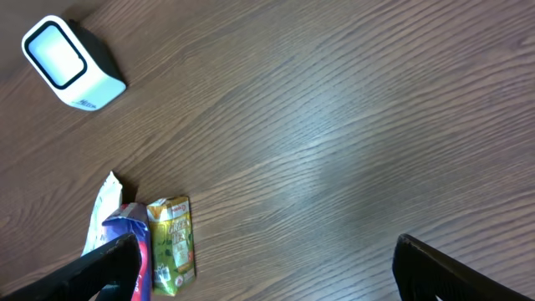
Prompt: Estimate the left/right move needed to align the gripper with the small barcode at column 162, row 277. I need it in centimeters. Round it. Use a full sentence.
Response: Lining my fingers up with the small barcode at column 162, row 277 takes a sideways move of 15 cm to the left.

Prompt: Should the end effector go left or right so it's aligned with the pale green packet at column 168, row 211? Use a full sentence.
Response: For alignment with the pale green packet at column 168, row 211, the direction of travel is left.

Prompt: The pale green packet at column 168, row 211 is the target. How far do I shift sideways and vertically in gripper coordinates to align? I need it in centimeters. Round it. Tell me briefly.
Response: Shift 14 cm to the left and 17 cm down.

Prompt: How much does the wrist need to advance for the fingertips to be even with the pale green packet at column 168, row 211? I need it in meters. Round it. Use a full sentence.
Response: The approach-axis offset between the TCP and the pale green packet at column 168, row 211 is 0.24 m.

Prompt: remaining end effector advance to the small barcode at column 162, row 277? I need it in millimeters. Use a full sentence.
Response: Depth-wise, along the approach, the small barcode at column 162, row 277 lies in front of the fingers by 197 mm.

